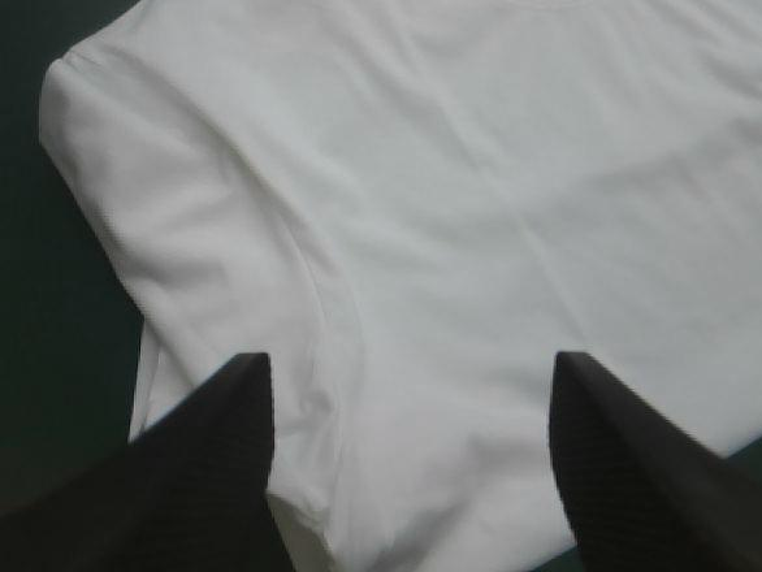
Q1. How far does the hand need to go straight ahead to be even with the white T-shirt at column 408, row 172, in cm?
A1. 18.7

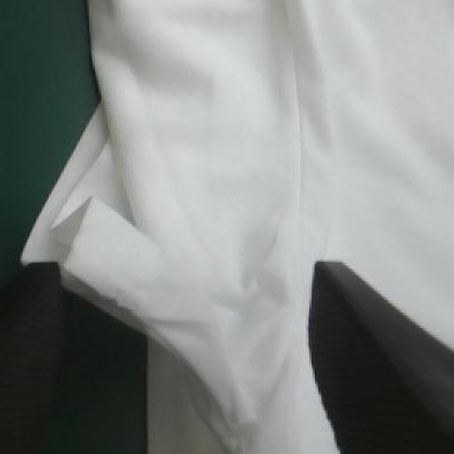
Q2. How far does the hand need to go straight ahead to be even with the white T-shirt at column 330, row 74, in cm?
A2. 10.5

